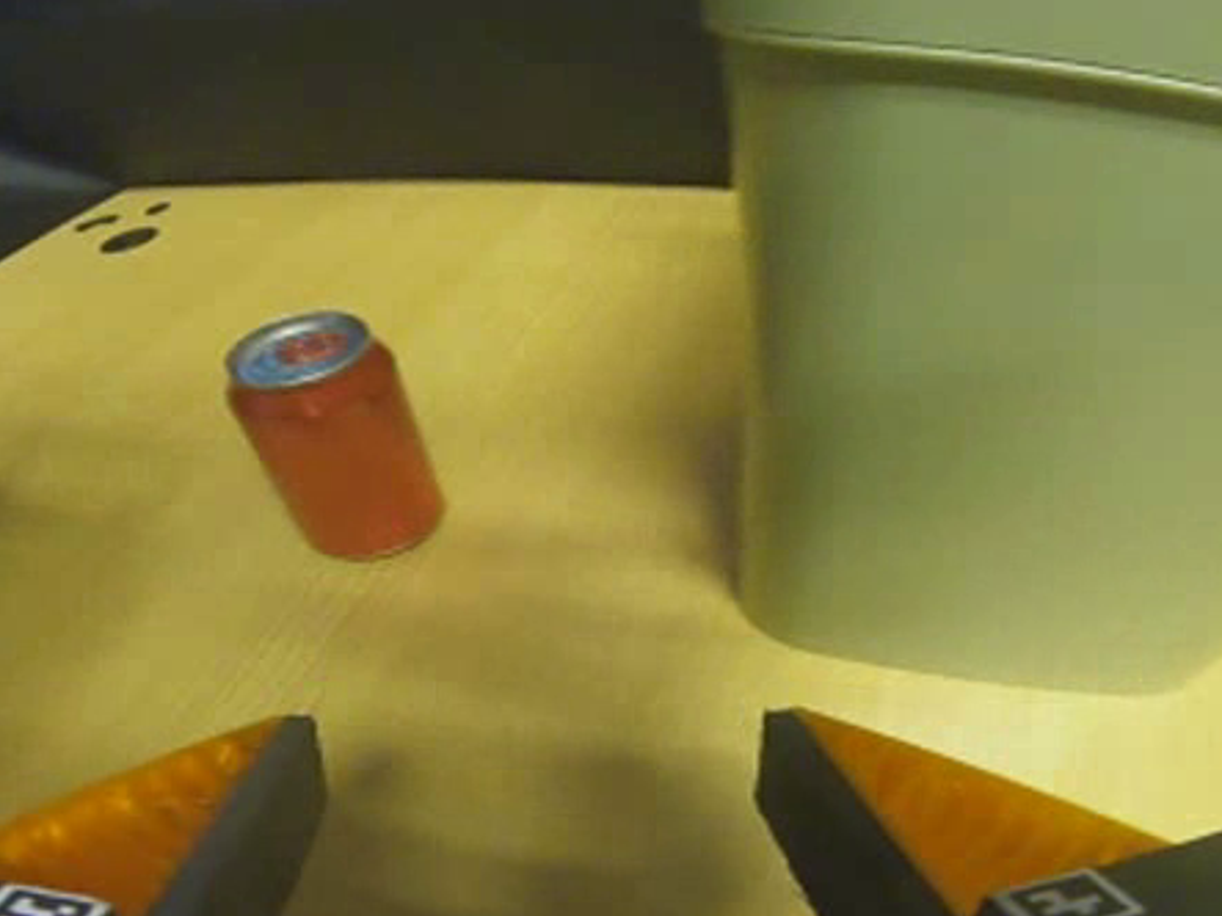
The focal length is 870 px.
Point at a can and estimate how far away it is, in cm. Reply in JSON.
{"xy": [321, 412], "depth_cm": 31.4}
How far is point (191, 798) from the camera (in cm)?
11.3
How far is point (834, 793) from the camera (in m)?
0.114
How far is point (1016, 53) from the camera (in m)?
0.119
